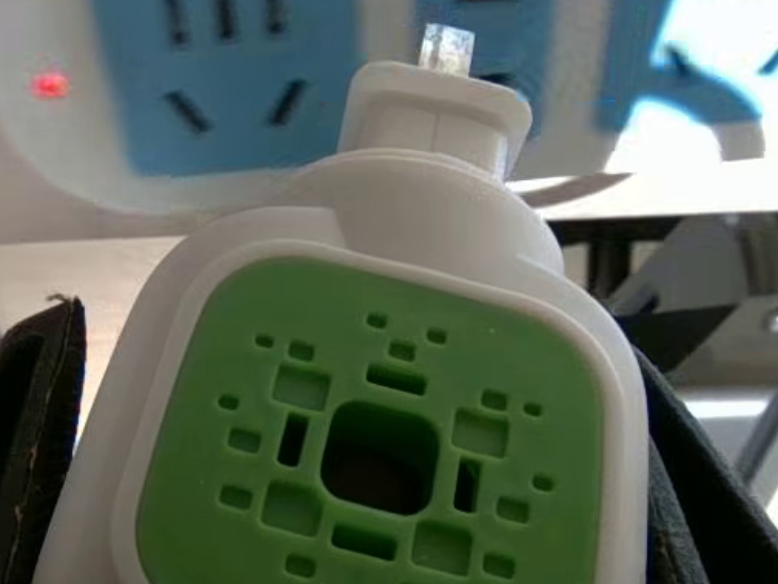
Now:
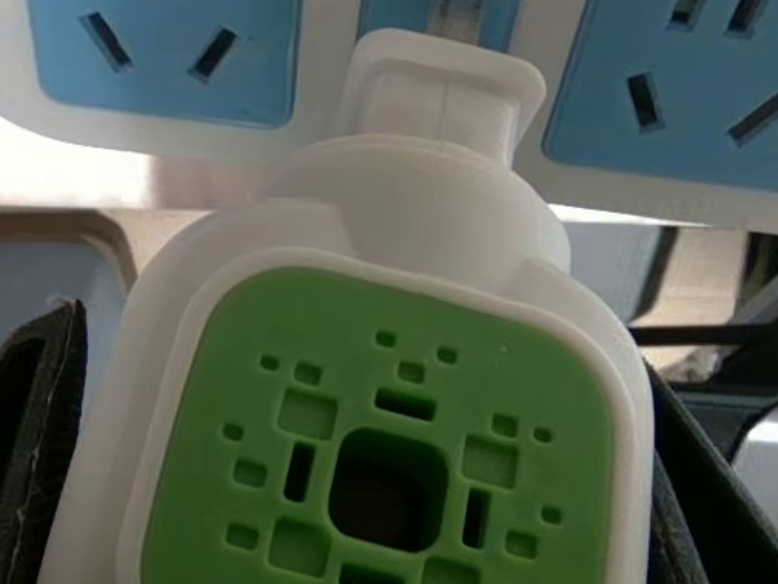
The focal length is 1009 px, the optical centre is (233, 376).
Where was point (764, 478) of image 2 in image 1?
hidden
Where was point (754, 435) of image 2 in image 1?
hidden
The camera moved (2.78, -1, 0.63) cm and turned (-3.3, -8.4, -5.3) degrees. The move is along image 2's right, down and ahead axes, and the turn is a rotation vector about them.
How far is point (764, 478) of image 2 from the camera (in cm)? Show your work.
Match in image 1: hidden, so can't triangulate
Depth ~ 37.6 cm
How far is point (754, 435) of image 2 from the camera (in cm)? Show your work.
Match in image 1: hidden, so can't triangulate
Depth ~ 36.5 cm
